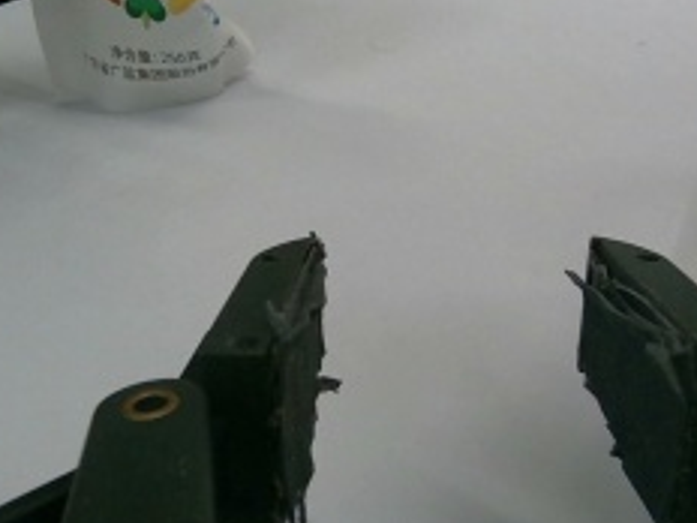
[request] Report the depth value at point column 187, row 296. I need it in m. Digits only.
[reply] 0.193
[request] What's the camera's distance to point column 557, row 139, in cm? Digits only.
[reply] 24.1
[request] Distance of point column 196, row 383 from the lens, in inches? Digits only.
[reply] 2.9
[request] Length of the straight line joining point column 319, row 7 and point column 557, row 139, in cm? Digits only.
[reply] 18.3
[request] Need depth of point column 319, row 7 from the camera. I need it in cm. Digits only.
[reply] 36.5
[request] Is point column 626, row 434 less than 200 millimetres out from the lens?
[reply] yes
